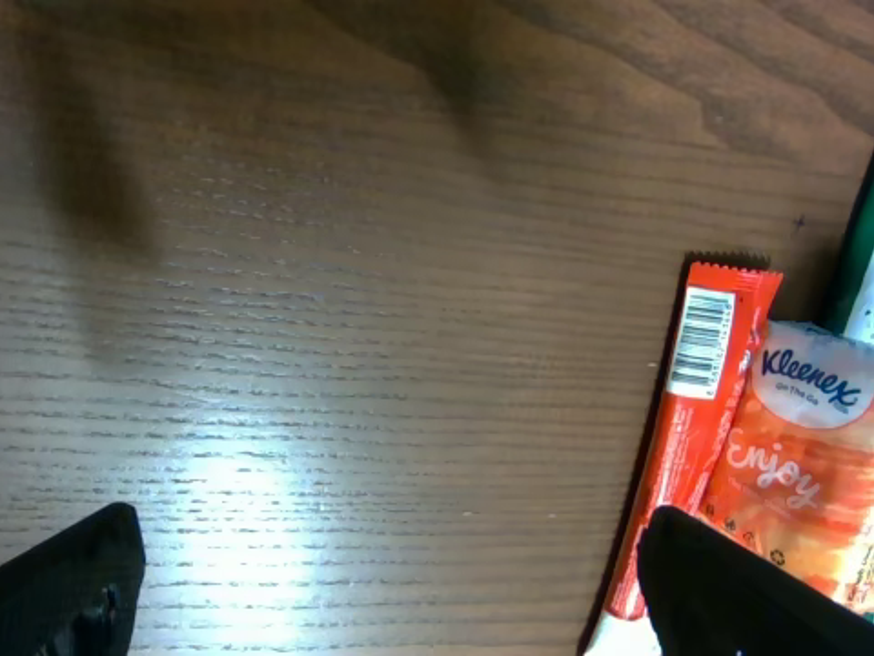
If the gripper was sweeping leftward in the camera view to line up with the orange-red bar at (701, 420) and stopped now, which describes its error, overshot or stopped short? Answer: overshot
To get the orange-red bar at (701, 420) closer to the gripper, should someone slide it left or right in the camera image? Answer: left
